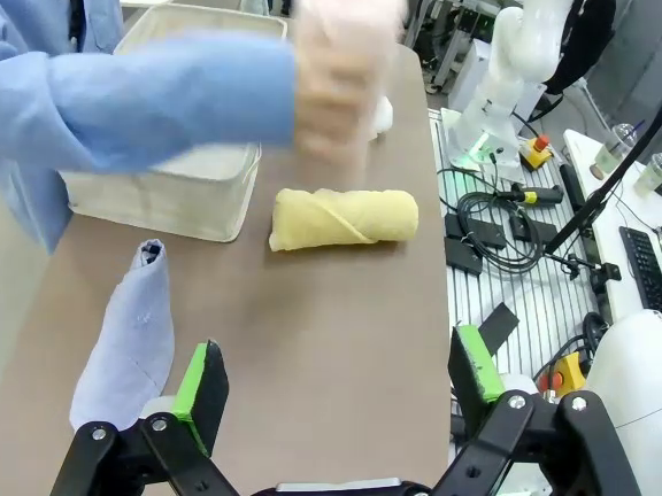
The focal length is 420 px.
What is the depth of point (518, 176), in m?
1.017
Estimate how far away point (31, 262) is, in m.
1.426
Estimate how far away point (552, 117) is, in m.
2.678
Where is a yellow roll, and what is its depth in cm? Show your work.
Location: (325, 217)
Edges: (272, 220), (417, 220)
Size in pixels = 417 - 272 = 145 px
Real size ≈ 21.5 cm
Depth = focal length * real size / size in pixels = 420 * 21.5 / 145 = 62.3 cm
